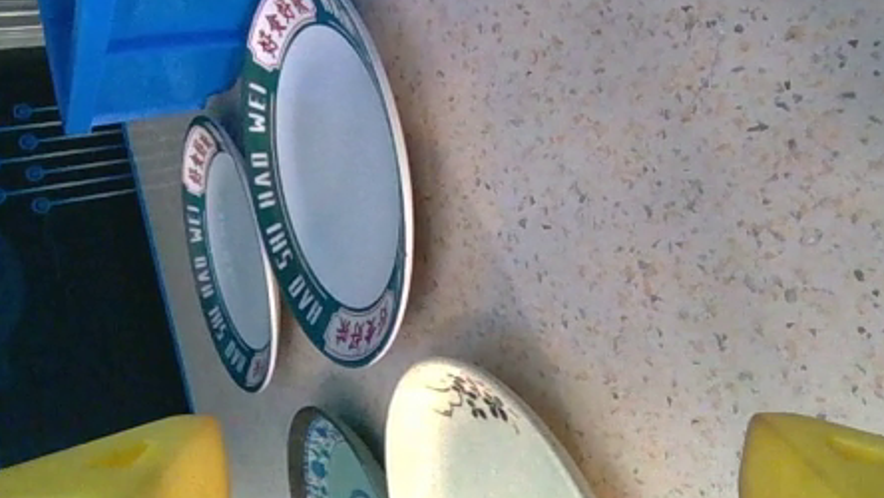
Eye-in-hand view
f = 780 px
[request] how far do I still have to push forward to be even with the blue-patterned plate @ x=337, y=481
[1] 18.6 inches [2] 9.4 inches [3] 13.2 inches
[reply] [2] 9.4 inches
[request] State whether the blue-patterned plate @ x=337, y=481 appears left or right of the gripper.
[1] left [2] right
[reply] [1] left
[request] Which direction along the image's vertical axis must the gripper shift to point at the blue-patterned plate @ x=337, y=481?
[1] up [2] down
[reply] [2] down
